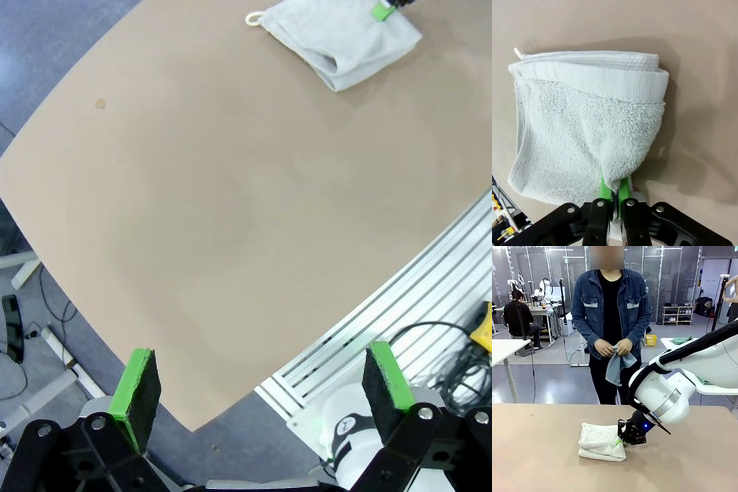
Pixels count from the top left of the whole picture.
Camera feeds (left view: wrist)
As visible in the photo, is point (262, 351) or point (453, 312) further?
point (453, 312)

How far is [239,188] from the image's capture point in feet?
1.711

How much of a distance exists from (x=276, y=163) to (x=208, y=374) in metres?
0.333

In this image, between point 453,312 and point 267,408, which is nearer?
point 453,312

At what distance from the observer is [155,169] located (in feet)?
1.757

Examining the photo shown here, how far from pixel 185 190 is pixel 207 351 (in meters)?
0.241

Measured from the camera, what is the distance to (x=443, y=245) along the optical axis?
0.618 metres

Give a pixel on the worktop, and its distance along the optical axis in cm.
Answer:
(243,227), 52.6 cm

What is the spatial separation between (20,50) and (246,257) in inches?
71.42

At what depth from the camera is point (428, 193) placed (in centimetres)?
48.6

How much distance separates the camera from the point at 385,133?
1.598 ft

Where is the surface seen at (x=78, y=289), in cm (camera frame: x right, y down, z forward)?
(-27.7, 7.1, 57.0)

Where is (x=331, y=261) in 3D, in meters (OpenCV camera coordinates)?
(0.120, 0.021, 0.513)

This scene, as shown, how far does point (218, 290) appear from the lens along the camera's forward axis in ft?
1.767

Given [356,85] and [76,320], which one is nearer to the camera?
[356,85]

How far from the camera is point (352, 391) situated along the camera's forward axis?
63.0 cm

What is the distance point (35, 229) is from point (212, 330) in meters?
0.349

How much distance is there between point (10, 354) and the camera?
1580 millimetres
